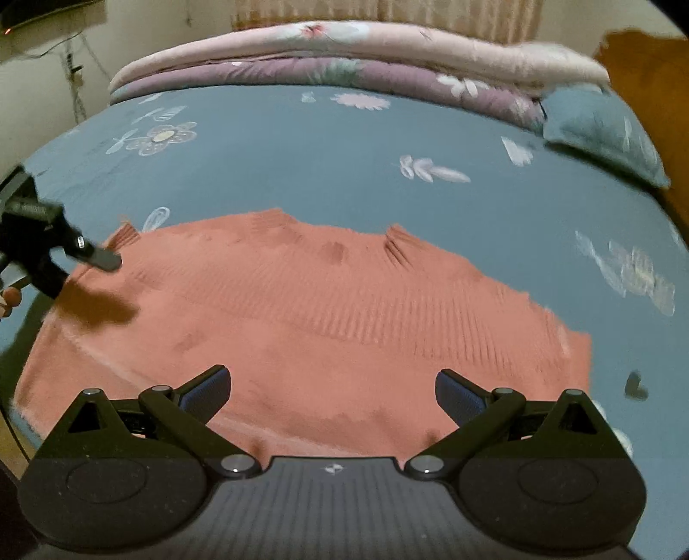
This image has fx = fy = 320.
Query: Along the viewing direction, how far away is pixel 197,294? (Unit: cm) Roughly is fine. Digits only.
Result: 25
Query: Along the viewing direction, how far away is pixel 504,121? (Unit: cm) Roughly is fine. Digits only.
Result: 68
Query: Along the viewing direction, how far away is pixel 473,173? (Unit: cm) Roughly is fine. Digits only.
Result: 45
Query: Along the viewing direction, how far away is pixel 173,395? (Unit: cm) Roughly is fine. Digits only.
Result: 9
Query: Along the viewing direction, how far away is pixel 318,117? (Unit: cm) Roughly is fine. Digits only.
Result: 58
